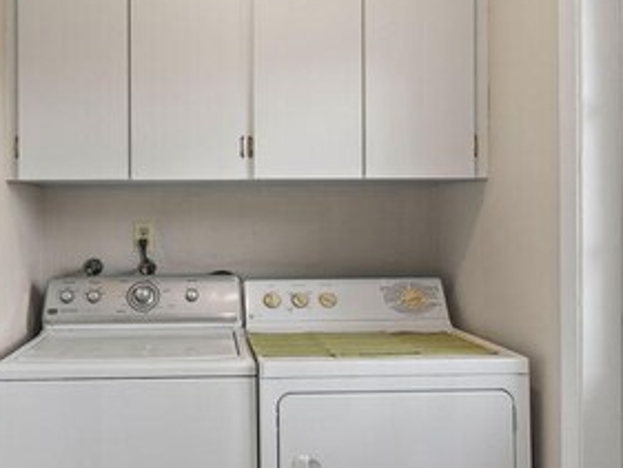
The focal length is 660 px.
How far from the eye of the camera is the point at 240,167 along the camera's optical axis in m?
1.99

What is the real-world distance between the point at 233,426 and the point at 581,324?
2.84 ft

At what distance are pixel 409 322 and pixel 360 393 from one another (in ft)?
2.04

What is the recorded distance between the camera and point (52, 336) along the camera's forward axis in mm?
2001

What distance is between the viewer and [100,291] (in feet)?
6.85

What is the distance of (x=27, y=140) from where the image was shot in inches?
73.2

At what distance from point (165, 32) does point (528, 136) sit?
3.50 ft

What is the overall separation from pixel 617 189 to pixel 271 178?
0.91 metres

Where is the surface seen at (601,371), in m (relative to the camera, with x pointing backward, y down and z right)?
(-1.64, 0.32, 0.66)

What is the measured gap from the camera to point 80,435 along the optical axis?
1.59m

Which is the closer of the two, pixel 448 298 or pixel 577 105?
pixel 577 105

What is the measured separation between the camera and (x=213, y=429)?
1649 mm

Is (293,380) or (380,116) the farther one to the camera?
(380,116)

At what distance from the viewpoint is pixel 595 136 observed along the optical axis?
1.61 meters

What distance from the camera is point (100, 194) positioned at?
229 centimetres

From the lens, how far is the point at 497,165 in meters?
2.04

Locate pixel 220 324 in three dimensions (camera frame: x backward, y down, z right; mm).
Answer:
(-2146, 299, -310)

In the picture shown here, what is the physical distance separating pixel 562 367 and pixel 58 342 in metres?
1.38

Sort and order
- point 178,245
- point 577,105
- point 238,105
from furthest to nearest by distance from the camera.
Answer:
point 178,245 → point 238,105 → point 577,105

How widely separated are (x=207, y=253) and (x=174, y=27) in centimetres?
83

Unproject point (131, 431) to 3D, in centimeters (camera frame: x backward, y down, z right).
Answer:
(-161, 50, -46)

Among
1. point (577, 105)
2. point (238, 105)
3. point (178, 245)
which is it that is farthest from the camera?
point (178, 245)
